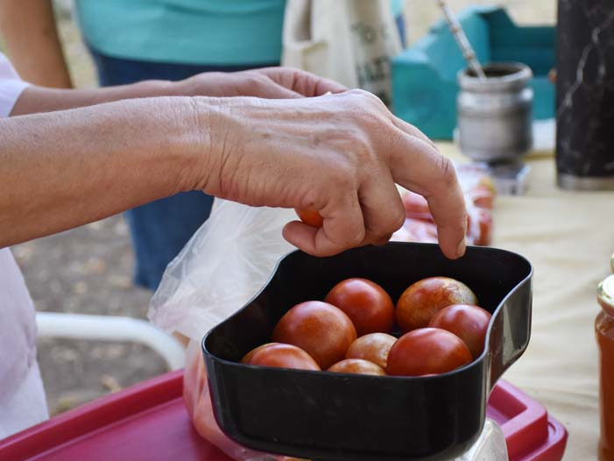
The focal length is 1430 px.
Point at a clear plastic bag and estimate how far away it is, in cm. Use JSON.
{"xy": [219, 296], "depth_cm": 101.8}
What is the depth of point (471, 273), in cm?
87.4
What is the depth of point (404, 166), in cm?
84.6
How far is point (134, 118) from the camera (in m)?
0.823
